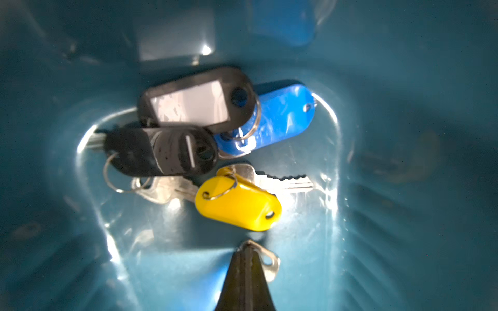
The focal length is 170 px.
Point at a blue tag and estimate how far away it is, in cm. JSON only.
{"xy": [288, 105], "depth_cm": 7.6}
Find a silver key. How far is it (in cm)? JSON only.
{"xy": [275, 186], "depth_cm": 9.4}
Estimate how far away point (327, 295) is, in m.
0.125
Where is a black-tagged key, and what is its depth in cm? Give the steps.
Location: (198, 100)
Endpoints: (140, 122), (254, 91)
Apparent size = sqrt((254 - 140)**2 + (122 - 91)**2) = 118 px
Actual size ~ 4.6 cm
Distance from the camera = focal length * actual size / apparent size = 170 * 4.6 / 118 = 6.6 cm
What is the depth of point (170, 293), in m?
0.108
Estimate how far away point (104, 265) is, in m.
0.092
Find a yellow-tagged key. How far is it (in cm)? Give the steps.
Location: (241, 205)
Endpoints: (199, 189), (281, 213)
Apparent size = sqrt((281 - 199)**2 + (213 - 189)**2) = 85 px
Actual size ~ 4.6 cm
Distance from the camera = focal length * actual size / apparent size = 170 * 4.6 / 85 = 9.2 cm
